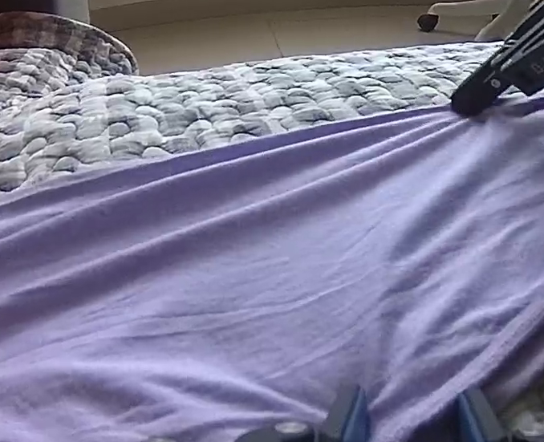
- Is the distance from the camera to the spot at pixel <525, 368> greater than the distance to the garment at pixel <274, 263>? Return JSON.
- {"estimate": false}
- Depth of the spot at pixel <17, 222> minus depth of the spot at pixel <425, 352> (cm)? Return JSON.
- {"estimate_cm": 5.9}
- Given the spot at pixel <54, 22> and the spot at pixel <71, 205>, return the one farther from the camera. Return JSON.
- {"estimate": "spot at pixel <54, 22>"}
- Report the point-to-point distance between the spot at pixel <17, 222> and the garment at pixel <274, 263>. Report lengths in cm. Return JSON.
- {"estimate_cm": 10.8}
